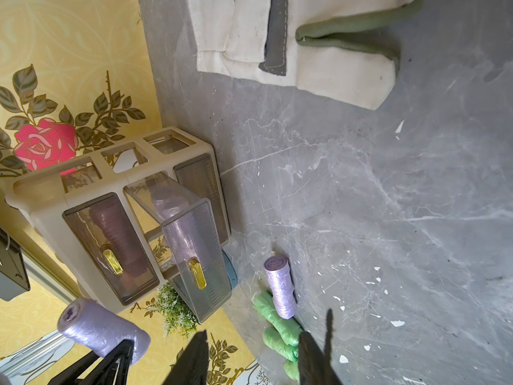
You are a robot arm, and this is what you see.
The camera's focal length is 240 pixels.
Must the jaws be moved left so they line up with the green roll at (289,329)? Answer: no
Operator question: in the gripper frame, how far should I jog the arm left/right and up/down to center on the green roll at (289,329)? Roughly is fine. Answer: right: 73 mm, then down: 274 mm
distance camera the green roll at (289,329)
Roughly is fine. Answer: 417 mm
